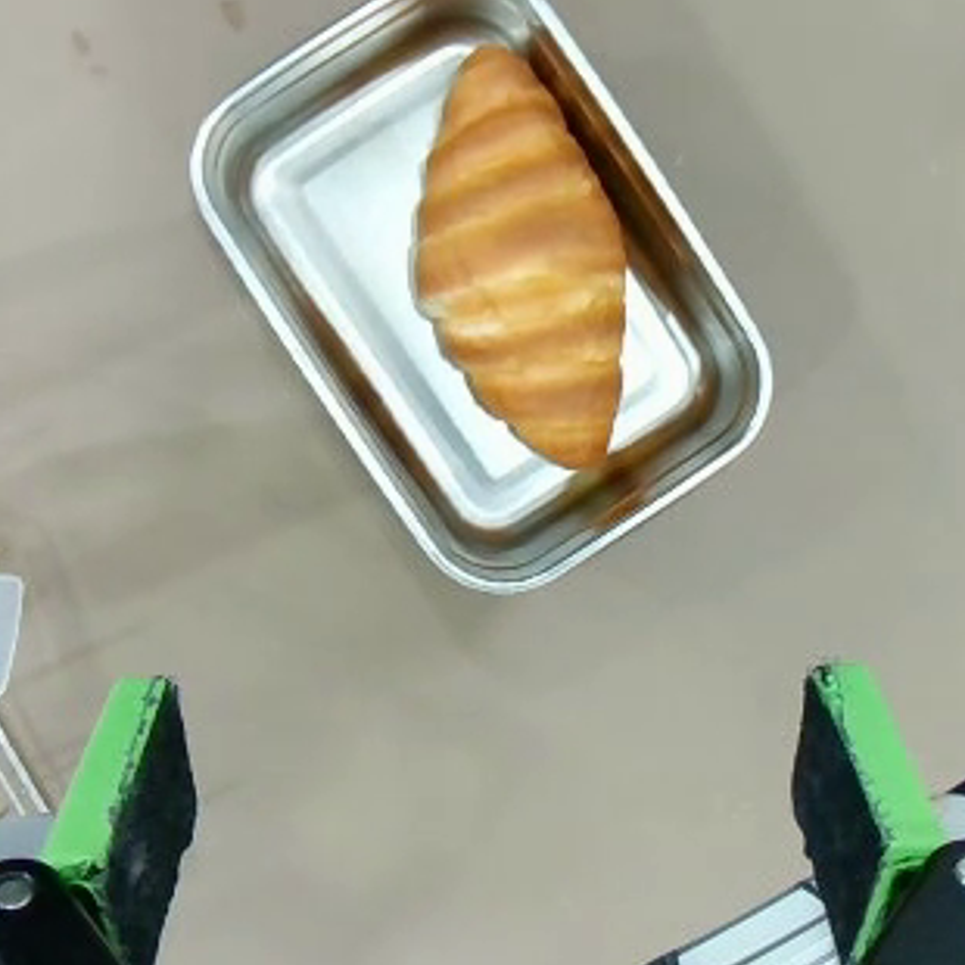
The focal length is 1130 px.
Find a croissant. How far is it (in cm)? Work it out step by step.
Location: (515, 219)
Endpoints: (519, 60), (519, 440)
Size in the image = 440 - 60 = 380 px
Real size ~ 12.9 cm
Depth = focal length * real size / size in the image = 1130 * 12.9 / 380 = 38.4 cm
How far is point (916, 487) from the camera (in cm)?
41.3
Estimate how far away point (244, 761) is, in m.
0.410
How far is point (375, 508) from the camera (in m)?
0.406
